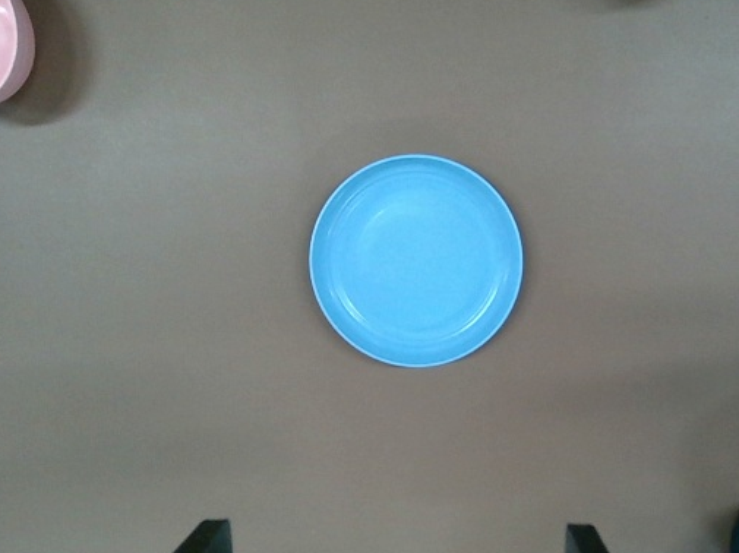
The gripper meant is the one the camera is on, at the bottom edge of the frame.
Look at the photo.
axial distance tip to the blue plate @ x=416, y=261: 39.6cm
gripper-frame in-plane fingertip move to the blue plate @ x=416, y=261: left 1.0cm; up 8.2cm
